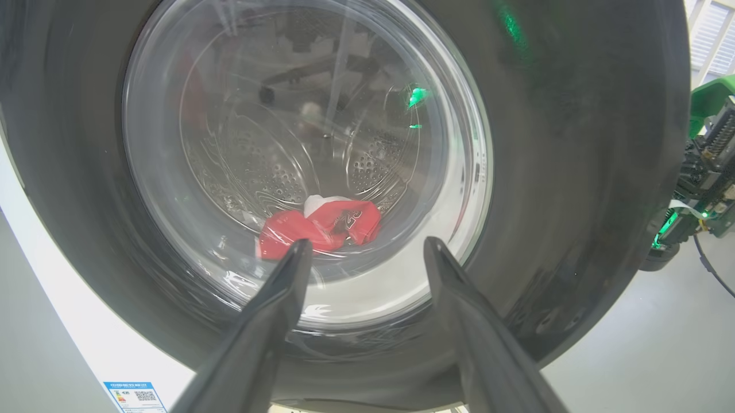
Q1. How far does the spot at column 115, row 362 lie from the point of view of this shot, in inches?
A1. 14 inches

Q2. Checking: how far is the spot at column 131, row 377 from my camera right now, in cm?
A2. 38 centimeters

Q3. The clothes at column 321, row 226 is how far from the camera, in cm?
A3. 39 centimeters

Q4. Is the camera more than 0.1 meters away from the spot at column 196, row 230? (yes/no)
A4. Yes

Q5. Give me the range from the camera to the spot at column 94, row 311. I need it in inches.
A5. 12 inches

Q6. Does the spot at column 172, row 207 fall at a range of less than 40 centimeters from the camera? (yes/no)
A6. Yes

